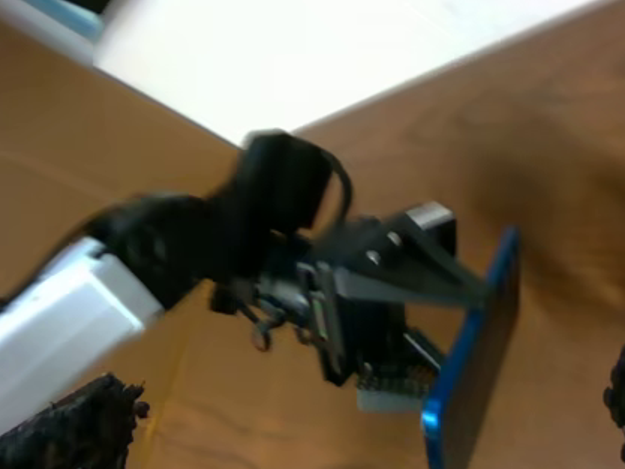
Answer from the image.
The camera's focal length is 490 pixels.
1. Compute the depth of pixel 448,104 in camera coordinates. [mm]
Somewhere near 660 millimetres.
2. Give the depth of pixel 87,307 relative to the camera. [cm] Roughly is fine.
Maybe 28 centimetres.
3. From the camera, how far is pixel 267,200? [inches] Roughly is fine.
Roughly 13 inches.
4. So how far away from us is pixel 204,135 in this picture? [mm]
Maybe 1060 millimetres.
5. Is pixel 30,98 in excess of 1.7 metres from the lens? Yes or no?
No
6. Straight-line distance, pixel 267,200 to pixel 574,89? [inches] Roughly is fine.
Looks like 15 inches.
